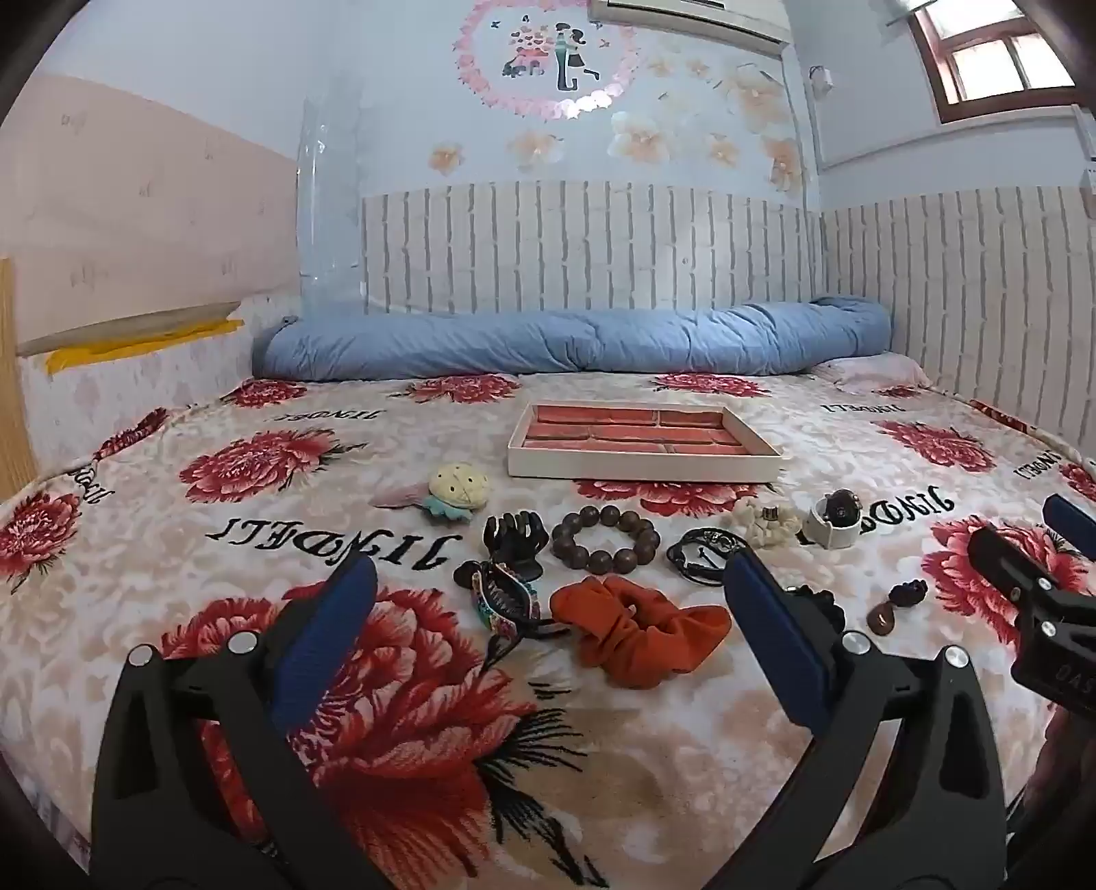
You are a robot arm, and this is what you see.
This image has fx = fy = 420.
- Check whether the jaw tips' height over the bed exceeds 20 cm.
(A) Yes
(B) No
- B
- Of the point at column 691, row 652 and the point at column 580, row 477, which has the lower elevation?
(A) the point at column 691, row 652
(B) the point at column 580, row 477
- B
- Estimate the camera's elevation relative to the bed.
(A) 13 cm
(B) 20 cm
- B
